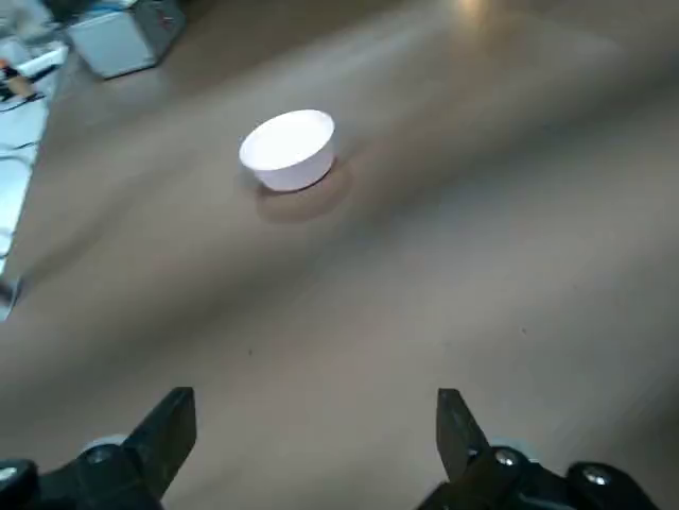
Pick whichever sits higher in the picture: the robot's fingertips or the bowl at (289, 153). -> The bowl at (289, 153)
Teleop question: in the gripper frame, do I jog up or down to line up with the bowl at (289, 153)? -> Up
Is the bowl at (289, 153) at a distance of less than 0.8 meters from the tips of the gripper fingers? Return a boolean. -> True
